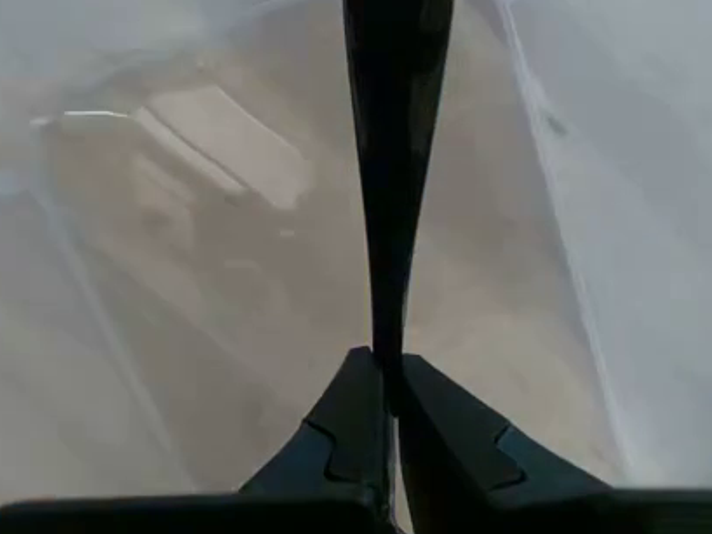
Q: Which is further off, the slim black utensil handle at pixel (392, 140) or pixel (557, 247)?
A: Between the slim black utensil handle at pixel (392, 140) and pixel (557, 247), the one lying at greater depth is pixel (557, 247).
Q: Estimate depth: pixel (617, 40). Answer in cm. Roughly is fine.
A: In this image, the depth of pixel (617, 40) is roughly 13 centimeters.
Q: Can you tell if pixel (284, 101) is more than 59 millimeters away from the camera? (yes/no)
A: yes
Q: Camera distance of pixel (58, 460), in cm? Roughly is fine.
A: Pixel (58, 460) appears at a camera distance of 16 centimeters.
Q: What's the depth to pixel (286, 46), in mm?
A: Pixel (286, 46) sits 131 millimeters from the camera.
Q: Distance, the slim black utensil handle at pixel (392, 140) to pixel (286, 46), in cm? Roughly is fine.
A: A string stretched from the slim black utensil handle at pixel (392, 140) to pixel (286, 46) would measure 6 centimeters.
